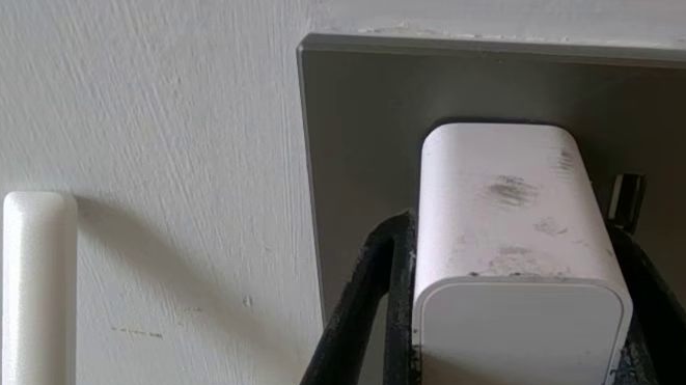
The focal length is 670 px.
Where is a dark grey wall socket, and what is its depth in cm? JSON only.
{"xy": [678, 115], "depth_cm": 11.9}
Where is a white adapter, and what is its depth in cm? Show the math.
Position in the image: (521, 297)
Edges: (412, 324), (628, 324)
Apparent span = 628 - 412 = 216 px
Physical span: about 3.0 cm
Distance = focal length * physical span / apparent span = 670 * 3.0 / 216 = 9.3 cm
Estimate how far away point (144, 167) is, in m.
0.144
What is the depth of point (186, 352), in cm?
17.7
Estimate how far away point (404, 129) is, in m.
0.124
